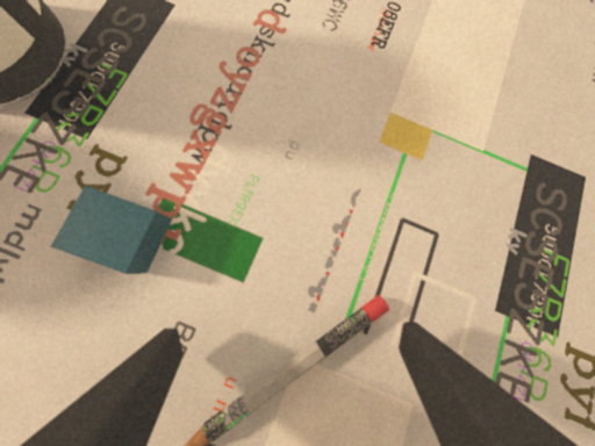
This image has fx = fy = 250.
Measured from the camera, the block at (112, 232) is 113 mm away.
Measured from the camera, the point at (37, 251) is 126 mm away.
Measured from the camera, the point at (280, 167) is 144 mm away.
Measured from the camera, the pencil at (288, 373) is 116 mm away.
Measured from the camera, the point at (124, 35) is 152 mm away.
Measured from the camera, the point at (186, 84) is 149 mm away.
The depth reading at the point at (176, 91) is 148 mm.
